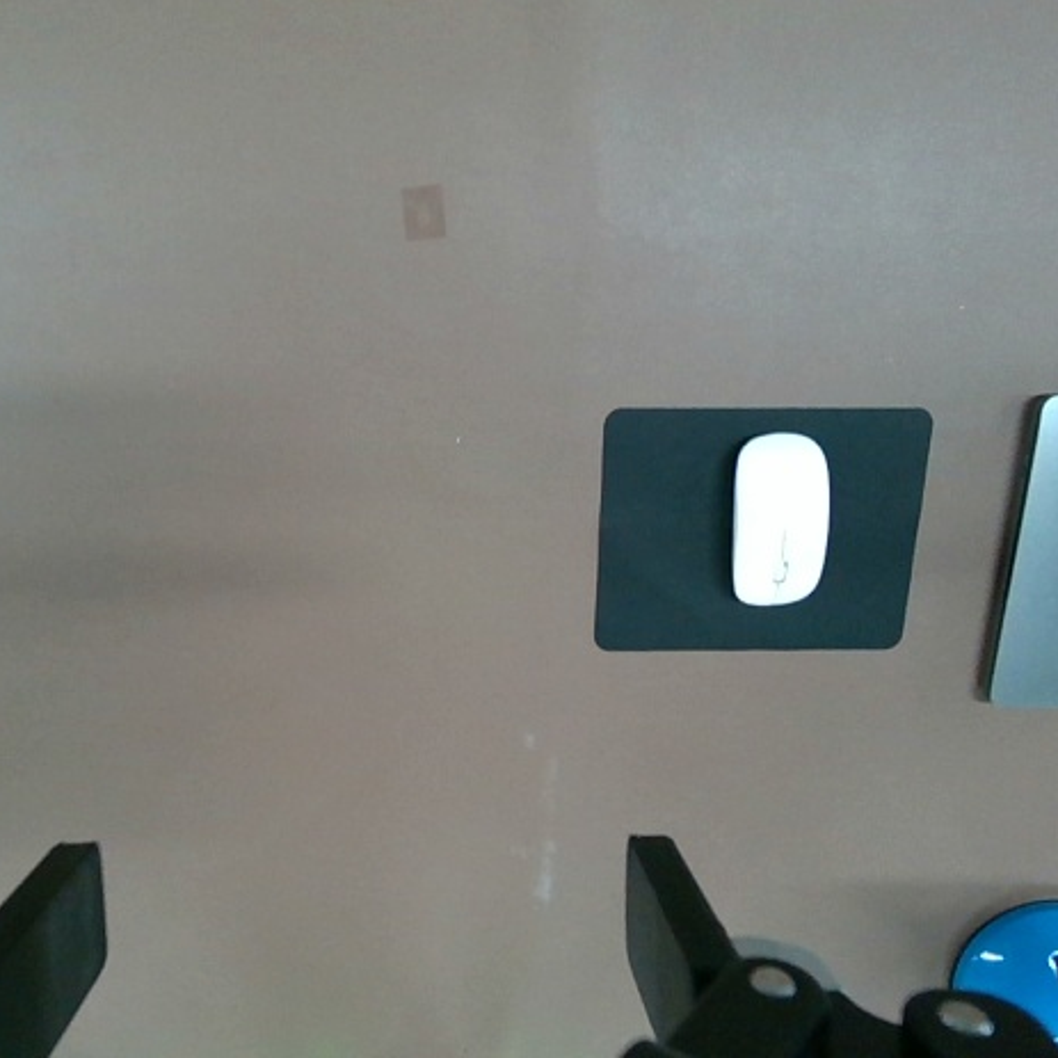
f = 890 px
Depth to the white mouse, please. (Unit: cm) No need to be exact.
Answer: 54cm
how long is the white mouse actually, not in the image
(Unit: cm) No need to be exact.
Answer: 11cm
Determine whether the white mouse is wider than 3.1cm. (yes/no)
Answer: yes
